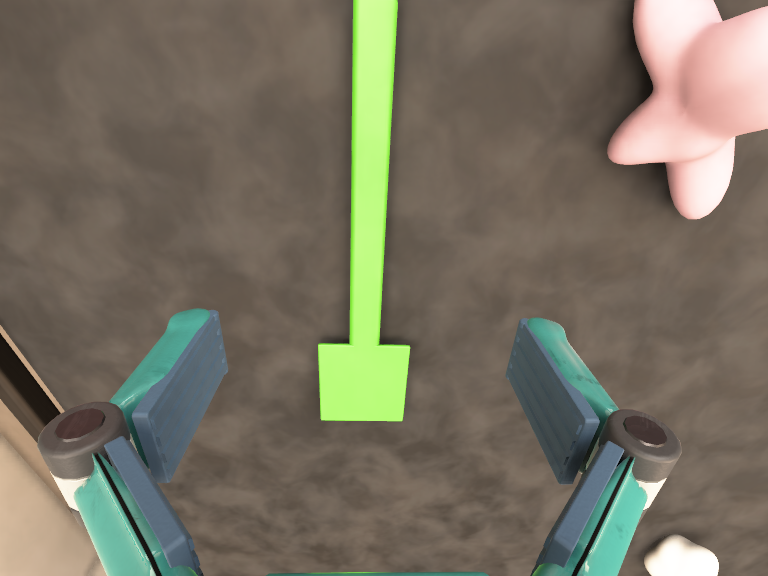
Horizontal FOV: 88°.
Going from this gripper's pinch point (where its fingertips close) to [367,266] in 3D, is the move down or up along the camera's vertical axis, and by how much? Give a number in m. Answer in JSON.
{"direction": "up", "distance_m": 0.033}

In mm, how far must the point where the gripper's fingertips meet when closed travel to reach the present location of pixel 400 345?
163

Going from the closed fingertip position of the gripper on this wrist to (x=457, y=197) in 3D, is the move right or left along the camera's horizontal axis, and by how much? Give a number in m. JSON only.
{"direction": "right", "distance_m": 0.051}

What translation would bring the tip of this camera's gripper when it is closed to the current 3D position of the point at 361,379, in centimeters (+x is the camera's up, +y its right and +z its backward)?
(-5.2, -1.3, -17.3)

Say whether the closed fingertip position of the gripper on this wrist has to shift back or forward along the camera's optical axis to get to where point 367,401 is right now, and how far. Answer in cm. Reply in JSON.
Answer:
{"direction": "forward", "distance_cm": 18.5}

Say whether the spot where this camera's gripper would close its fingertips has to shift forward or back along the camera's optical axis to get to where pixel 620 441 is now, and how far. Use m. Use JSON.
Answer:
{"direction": "back", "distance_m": 0.047}

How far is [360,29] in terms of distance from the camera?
0.651 feet

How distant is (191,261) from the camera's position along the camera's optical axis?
267 mm

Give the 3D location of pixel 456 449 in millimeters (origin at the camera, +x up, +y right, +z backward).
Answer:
(-148, 66, -366)

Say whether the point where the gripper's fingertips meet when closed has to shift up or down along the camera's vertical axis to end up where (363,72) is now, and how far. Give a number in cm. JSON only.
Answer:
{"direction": "up", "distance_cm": 13.0}

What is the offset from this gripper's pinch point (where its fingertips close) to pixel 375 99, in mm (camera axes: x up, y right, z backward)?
(119, 0, -79)

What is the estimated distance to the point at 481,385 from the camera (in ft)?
1.078

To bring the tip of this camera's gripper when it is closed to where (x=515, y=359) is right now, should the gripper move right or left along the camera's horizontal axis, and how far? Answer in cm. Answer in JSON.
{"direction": "right", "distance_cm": 4.8}

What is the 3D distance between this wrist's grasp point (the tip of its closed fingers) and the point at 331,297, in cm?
15.3

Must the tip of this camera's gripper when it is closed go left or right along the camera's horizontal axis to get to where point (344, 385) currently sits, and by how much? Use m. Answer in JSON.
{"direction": "left", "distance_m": 0.026}

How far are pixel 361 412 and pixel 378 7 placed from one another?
27.2cm

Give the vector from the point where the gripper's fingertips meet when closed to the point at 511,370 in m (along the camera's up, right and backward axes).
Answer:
(-0.010, 0.048, -0.002)

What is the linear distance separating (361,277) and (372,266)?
0.036 feet

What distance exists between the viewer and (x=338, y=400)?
1.044 ft
